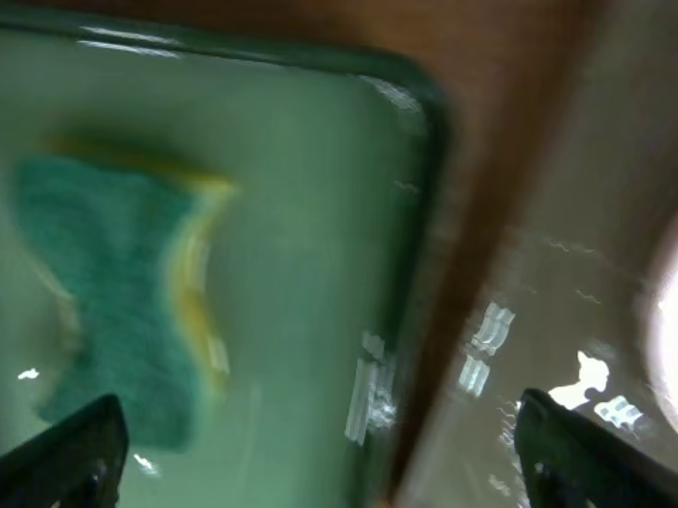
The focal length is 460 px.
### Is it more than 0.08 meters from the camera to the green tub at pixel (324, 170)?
Yes.

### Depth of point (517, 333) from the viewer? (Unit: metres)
0.207

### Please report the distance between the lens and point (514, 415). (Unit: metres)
0.221

